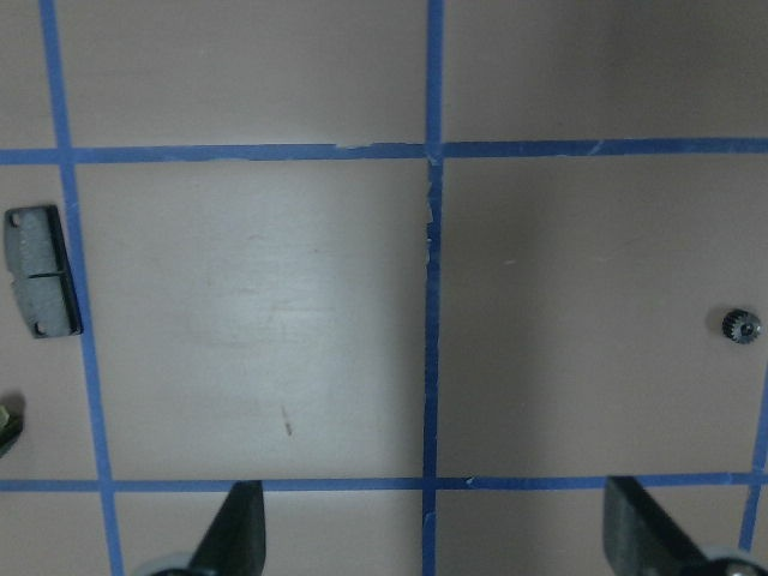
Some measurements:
Could you estimate how far the small toothed gear is from the camera?
a: 38.0 centimeters
b: 18.3 centimeters
a
How big a vertical shift, in the end effector's frame, aims the gripper at the small toothed gear?
up 0.7 centimeters
For alignment with the small toothed gear, is a rightward move of the end effector required?
a: Yes
b: No
a
